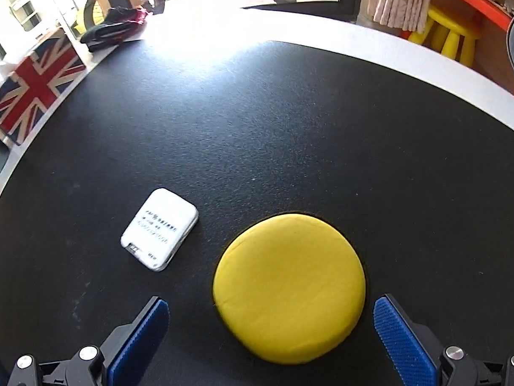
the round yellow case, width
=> 2.7 in
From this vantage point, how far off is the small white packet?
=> 5.9 in
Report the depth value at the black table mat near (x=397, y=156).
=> 6.6 in
